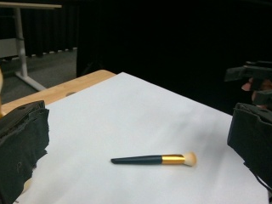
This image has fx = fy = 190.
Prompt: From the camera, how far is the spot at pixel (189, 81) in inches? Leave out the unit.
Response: 42.7

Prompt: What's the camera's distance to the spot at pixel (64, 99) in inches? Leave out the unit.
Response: 19.3

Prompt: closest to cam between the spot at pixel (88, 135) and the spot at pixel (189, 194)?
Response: spot at pixel (189, 194)

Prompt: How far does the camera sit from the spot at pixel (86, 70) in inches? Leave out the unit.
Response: 64.6

